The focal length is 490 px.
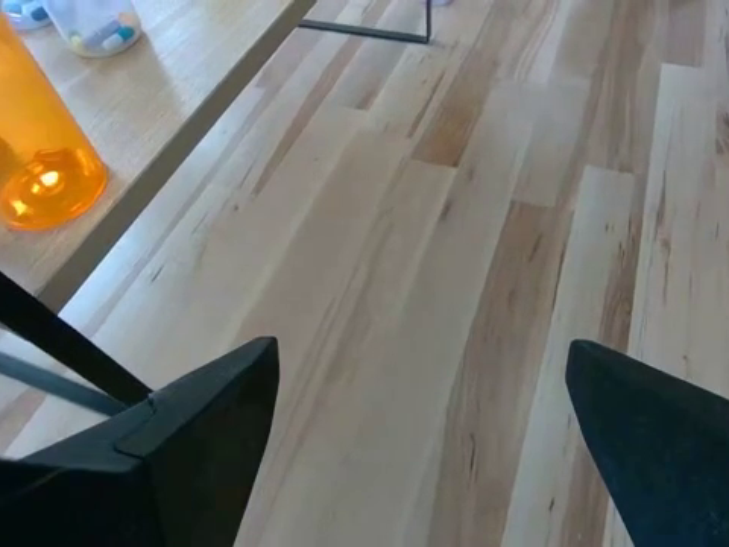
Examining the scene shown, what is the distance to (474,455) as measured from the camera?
0.254m

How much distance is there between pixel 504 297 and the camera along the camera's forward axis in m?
0.305

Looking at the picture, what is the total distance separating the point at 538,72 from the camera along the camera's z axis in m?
0.429

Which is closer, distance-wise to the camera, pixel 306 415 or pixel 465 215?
pixel 306 415

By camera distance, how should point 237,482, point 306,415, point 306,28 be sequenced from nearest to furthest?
point 237,482, point 306,415, point 306,28

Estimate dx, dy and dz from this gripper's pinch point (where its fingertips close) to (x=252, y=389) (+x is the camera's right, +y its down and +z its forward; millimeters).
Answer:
(-35, 1, -20)

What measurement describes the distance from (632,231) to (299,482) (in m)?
0.262

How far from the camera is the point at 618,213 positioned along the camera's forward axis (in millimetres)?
331

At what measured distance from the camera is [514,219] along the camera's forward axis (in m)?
0.338

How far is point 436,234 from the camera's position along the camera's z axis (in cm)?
33.9

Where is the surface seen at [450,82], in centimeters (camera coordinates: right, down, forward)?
(7.7, -16.9, 43.4)

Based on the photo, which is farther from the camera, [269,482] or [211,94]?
[269,482]

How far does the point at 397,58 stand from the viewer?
0.464 metres

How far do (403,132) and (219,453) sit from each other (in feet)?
1.180

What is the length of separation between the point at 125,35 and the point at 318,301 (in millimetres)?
176

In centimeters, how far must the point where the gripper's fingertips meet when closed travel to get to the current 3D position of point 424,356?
18.4

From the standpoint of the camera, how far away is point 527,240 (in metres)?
0.327

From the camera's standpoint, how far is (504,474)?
0.810ft

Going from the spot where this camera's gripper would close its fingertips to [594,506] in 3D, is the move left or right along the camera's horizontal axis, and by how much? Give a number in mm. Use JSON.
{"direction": "right", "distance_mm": 97}

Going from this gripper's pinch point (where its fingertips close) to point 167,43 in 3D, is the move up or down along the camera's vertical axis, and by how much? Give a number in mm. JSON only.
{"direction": "up", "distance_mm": 128}

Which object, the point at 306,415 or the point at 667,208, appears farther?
the point at 667,208

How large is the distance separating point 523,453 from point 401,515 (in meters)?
0.070

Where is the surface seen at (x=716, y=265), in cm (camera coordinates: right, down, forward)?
(22.4, -0.5, 30.0)

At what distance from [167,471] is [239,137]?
0.394m

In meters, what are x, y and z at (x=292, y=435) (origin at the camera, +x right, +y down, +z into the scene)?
(-0.039, 0.089, 0.272)

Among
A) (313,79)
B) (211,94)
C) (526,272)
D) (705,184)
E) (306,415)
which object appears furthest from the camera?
(313,79)

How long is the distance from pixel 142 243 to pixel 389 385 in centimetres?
21.2
